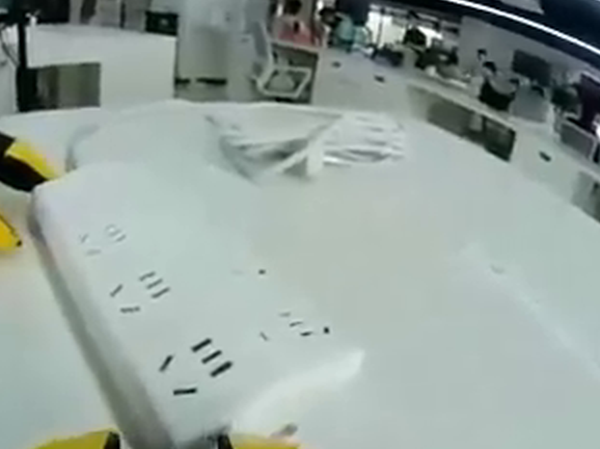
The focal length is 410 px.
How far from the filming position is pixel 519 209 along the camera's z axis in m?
0.56

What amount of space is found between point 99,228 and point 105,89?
5.837 ft

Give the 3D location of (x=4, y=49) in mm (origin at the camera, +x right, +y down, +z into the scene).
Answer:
(-1104, -759, 1215)

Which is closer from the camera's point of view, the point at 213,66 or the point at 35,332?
the point at 35,332

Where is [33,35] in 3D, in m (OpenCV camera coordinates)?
(-1.060, -0.864, 1.350)

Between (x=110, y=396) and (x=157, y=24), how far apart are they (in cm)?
458.5

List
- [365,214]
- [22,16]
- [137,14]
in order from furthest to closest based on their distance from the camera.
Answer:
[137,14] > [22,16] > [365,214]

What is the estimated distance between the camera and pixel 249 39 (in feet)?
10.90

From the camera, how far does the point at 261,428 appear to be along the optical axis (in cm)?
13.8

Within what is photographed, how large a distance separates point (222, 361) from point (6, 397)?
0.09m

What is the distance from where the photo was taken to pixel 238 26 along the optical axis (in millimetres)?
3567

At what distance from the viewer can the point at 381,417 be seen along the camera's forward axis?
0.553 feet

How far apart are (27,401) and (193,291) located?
8.5cm

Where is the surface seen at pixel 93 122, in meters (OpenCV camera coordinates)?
(-0.238, -0.129, 0.434)

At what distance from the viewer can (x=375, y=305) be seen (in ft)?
0.80

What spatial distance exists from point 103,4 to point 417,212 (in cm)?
532.7

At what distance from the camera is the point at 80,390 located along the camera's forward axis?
5.32 inches

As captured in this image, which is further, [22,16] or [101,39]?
[101,39]

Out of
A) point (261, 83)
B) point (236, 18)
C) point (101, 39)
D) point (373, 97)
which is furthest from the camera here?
point (236, 18)

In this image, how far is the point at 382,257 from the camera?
0.30 metres

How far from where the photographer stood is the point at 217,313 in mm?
164

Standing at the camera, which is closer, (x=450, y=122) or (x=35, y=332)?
(x=35, y=332)

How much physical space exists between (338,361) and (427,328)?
9.9cm
